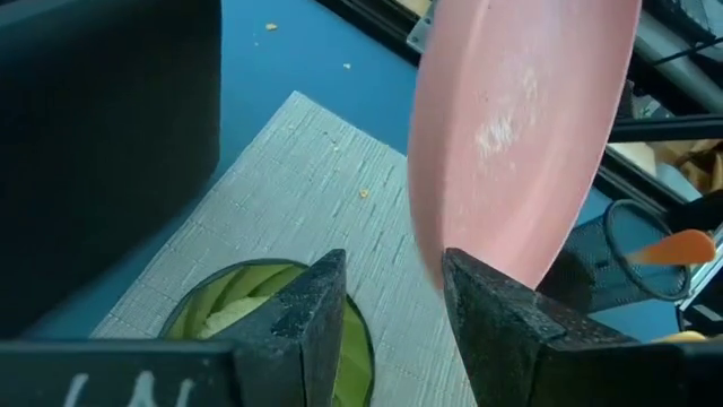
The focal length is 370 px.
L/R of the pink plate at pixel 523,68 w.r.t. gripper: right
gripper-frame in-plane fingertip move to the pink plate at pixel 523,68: right 5.4cm / up 5.8cm
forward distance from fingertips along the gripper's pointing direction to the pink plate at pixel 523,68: 6.1cm
